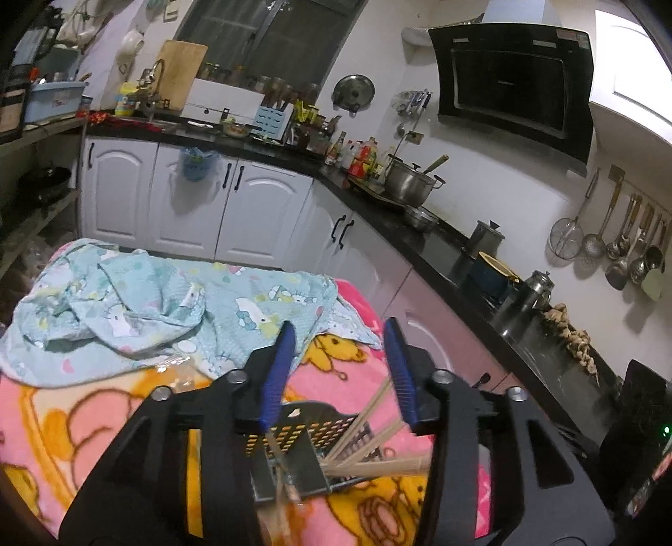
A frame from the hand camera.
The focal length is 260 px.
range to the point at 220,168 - 107.3 centimetres.
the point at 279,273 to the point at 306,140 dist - 125.3 centimetres.
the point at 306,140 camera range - 156.3 centimetres.
